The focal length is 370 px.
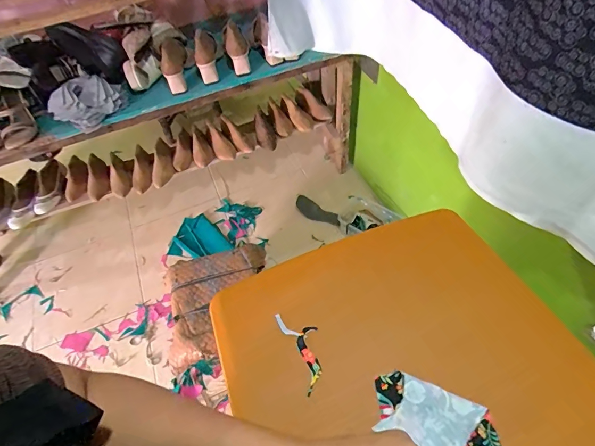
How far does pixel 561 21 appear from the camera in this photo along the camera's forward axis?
20.62 inches

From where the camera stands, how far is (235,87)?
1.093 meters

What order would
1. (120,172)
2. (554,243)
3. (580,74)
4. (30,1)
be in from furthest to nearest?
(120,172) > (30,1) > (554,243) > (580,74)

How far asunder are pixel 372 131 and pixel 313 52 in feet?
1.352

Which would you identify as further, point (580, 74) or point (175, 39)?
point (175, 39)

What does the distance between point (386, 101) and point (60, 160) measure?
1247 millimetres

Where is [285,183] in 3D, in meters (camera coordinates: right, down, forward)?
(-0.054, -0.177, 1.650)

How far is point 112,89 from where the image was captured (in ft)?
3.440

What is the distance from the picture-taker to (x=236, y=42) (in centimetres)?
106.8

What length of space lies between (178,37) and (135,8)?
0.411 ft

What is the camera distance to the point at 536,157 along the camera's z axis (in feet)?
2.183

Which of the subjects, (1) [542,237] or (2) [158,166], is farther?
(2) [158,166]

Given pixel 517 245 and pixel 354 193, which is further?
pixel 354 193

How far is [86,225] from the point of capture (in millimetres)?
1564

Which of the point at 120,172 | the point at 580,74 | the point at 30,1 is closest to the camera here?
the point at 580,74

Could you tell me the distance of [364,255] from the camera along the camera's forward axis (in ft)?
2.042

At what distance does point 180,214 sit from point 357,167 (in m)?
0.780

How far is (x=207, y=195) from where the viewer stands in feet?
5.361

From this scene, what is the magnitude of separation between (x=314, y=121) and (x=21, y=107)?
0.938 metres

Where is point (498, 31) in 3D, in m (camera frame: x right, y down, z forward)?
(0.360, -0.343, 0.660)

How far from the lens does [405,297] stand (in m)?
0.636

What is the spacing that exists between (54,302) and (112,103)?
2.644 ft

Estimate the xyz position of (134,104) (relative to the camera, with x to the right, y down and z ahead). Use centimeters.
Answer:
(-47.0, -34.2, 106.7)
